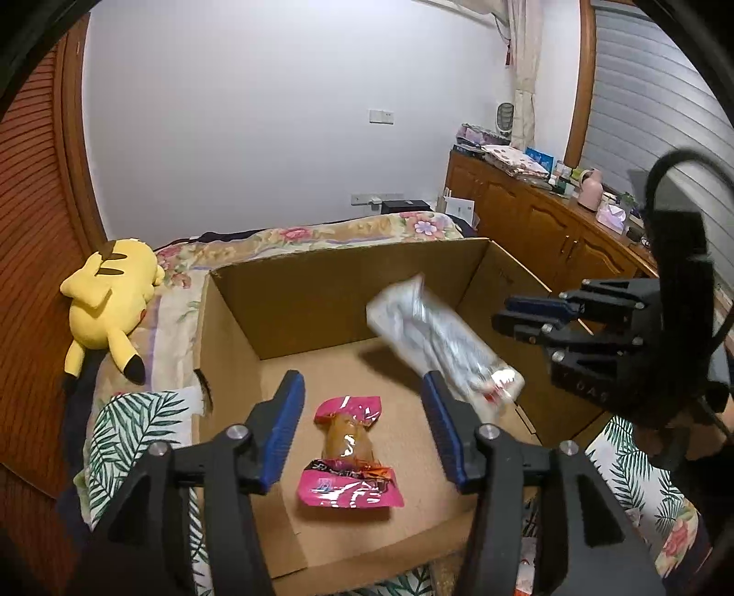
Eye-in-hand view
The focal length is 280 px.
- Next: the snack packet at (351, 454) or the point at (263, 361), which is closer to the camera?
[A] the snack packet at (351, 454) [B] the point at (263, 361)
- [A]
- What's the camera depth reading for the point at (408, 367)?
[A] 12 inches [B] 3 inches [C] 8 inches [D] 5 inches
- [A]
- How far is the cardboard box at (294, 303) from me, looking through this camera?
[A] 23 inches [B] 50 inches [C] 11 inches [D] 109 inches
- [C]
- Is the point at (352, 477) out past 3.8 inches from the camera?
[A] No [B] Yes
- [B]
